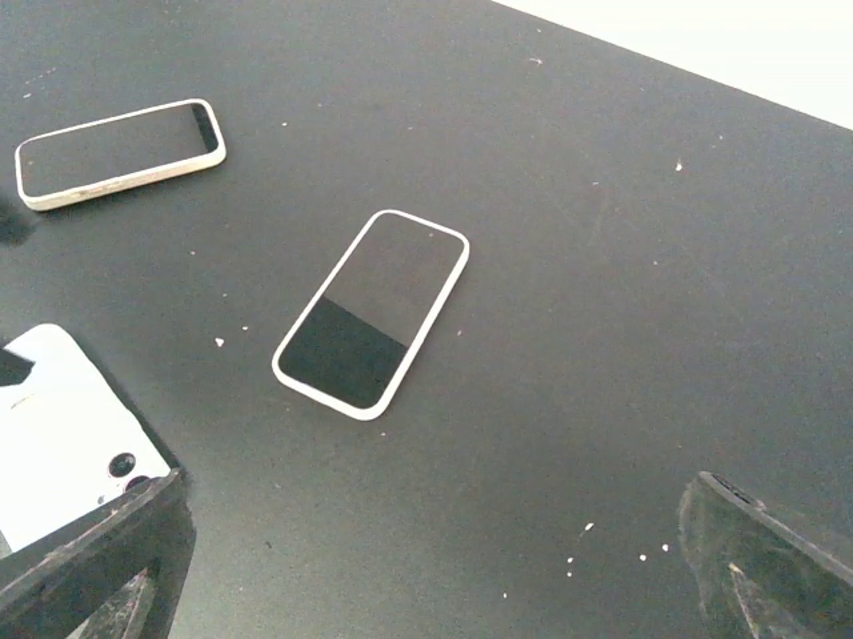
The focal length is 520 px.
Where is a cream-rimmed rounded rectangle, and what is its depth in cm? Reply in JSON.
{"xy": [360, 413], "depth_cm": 29.9}
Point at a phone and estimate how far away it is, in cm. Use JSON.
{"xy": [351, 346], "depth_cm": 32.1}
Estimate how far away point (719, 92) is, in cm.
48.5
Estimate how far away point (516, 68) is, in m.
0.497
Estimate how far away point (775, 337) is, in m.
0.343
